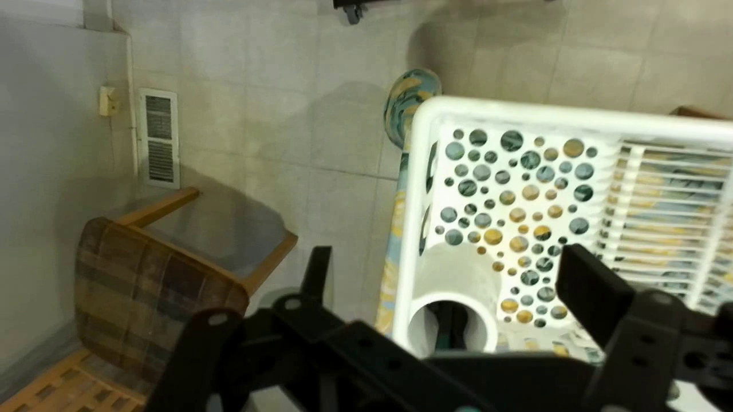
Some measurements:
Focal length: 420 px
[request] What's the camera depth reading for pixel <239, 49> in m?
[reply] Looks like 1.31 m.
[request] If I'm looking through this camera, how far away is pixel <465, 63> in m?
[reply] Somewhere near 1.20 m.
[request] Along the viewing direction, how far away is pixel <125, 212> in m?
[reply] I'd say 1.49 m.
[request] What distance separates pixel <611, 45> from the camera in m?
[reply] Its depth is about 1.14 m.
